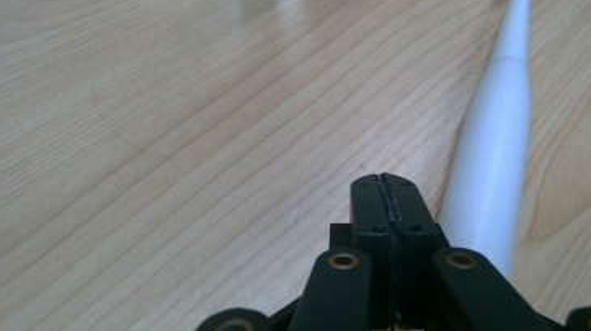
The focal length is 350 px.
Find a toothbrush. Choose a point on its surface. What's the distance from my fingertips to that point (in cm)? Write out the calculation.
Where the fingertips would meet: pixel (375, 204), depth ≈ 11.2 cm
Toothbrush: pixel (490, 152), depth ≈ 12.5 cm
Ahead = object depth − fingertip depth = 12.5 − 11.2 = 1.3 cm
Right of the fingertips ≈ 4.2 cm
Down from the fingertips ≈ -1.8 cm
Distance = √(ahead² + right² + down²) = √(1.3² + 4.2² + (-1.8)²) = 4.8 cm
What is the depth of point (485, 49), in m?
0.162
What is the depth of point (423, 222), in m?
0.081
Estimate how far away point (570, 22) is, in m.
0.169
